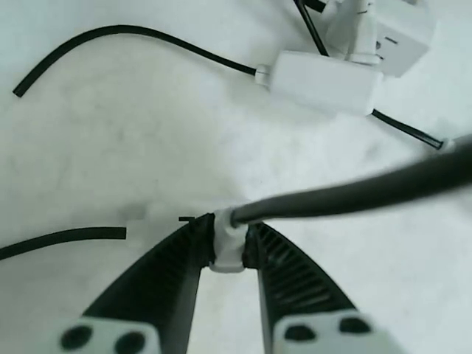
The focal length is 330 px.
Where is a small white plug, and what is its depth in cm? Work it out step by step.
Position in the image: (227, 251)
Opposite edges: (214, 239), (245, 242)
Span in pixels = sqrt((245 - 214)^2 + (242 - 239)^2) = 31 px
Real span: about 1.2 cm
Distance = focal length * real span / span in pixels = 330 * 1.2 / 31 = 12.8 cm
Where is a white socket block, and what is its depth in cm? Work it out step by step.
Position in the image: (321, 82)
Opposite edges: (269, 71), (375, 94)
Span in pixels = sqrt((375 - 269)^2 + (94 - 71)^2) = 108 px
Real span: about 4.7 cm
Distance = focal length * real span / span in pixels = 330 * 4.7 / 108 = 14.4 cm
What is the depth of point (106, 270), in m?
0.158
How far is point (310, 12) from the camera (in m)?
0.187
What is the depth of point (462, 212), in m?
0.191
